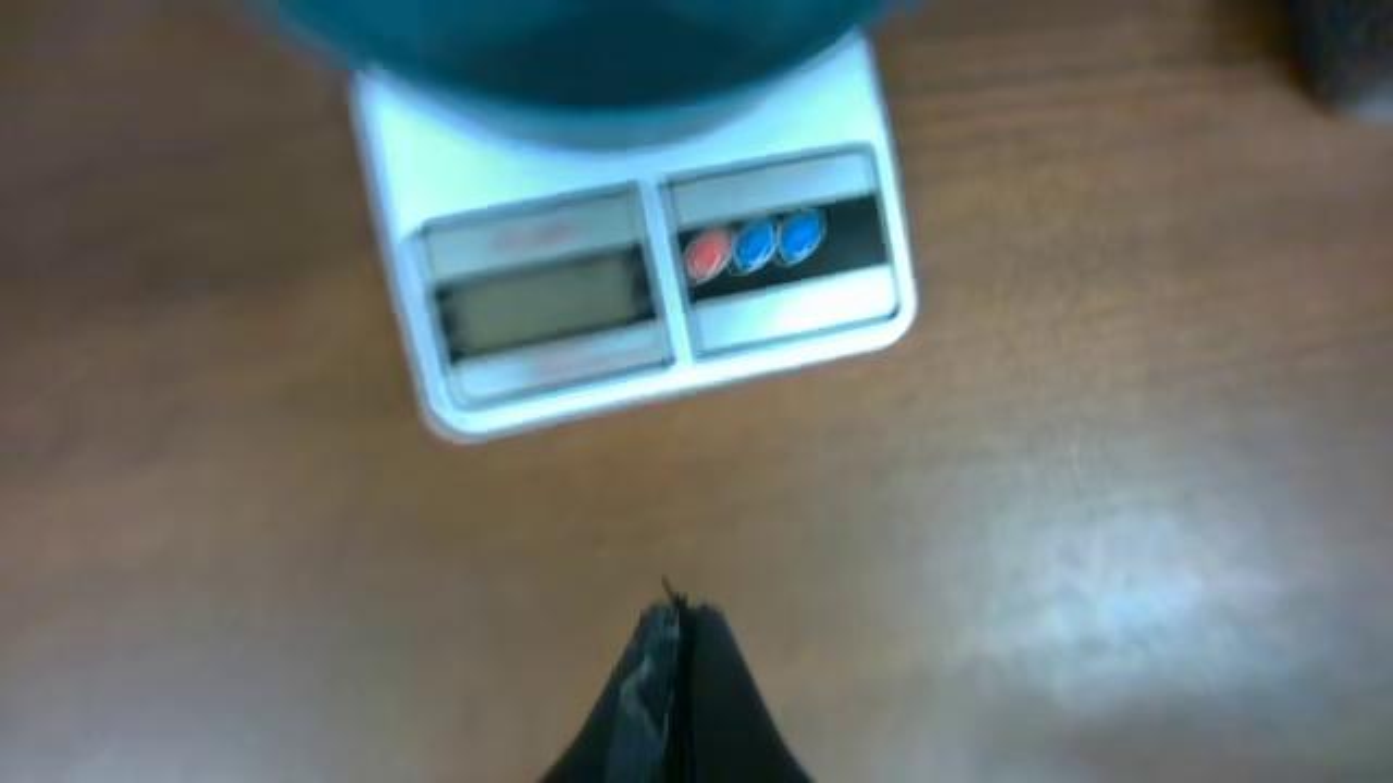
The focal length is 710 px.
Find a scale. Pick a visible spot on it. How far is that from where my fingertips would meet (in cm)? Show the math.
Where the fingertips would meet: at (691, 642), depth ~ 9.5 cm
Scale: at (636, 275), depth ~ 21.4 cm
Forward = object depth - fingertip depth = 21.4 - 9.5 = 11.9 cm
Right of the fingertips ~ -1.8 cm
Down from the fingertips ~ -6.9 cm
Straight-line distance = sqrt(forward**2 + right**2 + down**2) = sqrt(11.9**2 + (-1.8)**2 + (-6.9)**2) = 13.9 cm
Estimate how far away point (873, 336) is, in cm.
22.5
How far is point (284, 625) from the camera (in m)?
0.218
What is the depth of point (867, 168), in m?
0.220
